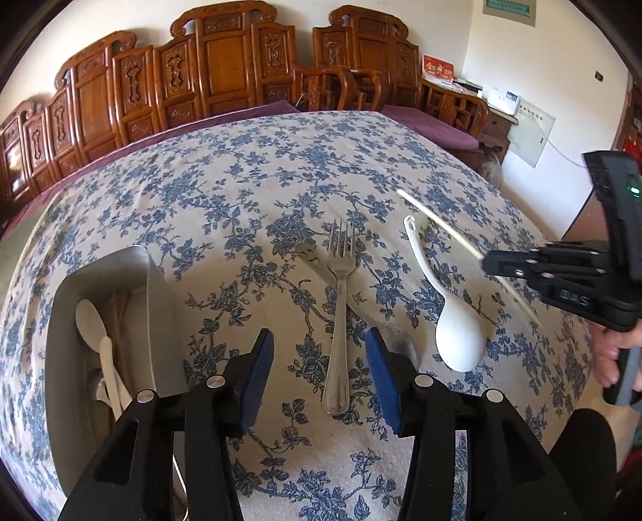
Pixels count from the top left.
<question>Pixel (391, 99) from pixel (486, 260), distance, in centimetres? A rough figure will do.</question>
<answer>They're about 146 cm apart.</answer>
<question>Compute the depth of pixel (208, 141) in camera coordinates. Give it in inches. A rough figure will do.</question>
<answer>It's 17 in away.</answer>
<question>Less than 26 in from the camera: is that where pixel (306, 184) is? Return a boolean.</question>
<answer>True</answer>
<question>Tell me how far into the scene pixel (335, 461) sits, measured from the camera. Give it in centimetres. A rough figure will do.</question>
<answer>Depth: 13 cm.</answer>
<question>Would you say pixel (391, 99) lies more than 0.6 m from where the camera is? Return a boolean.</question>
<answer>True</answer>
